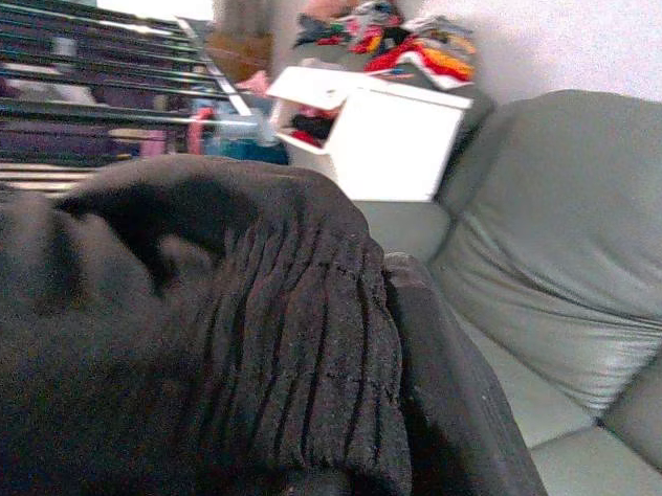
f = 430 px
1. The spot at 217,162 and the spot at 295,382: which of them is farther from the lens?
The spot at 217,162.
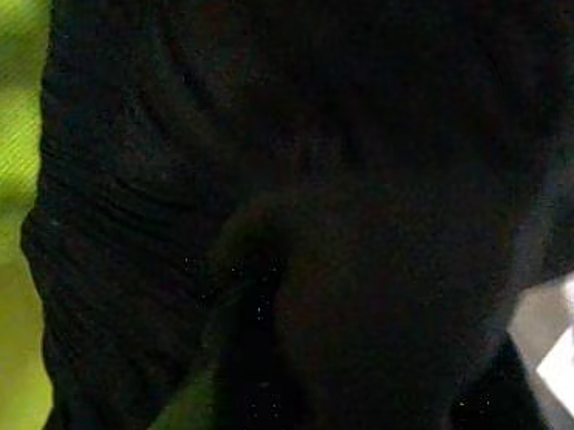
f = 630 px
2. The spot at 192,169 and the spot at 296,299: which of them is farther from the lens?
The spot at 192,169.
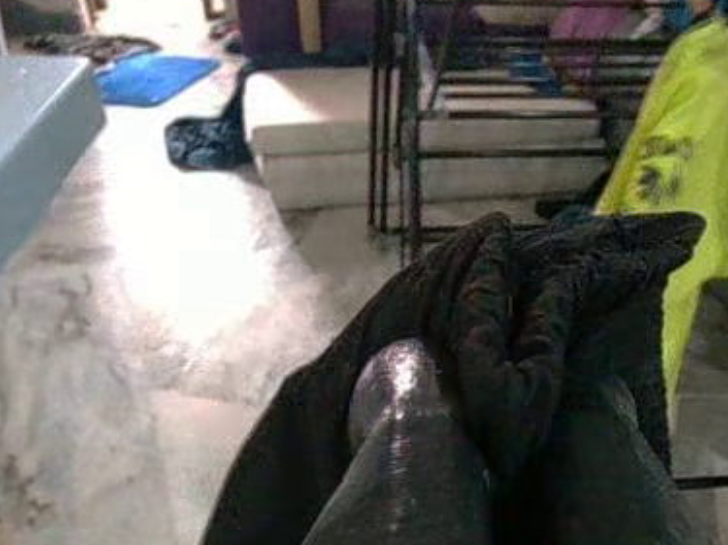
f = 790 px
3. The spot at 529,478 and the spot at 121,448: which of them is farther from the lens?
The spot at 121,448.
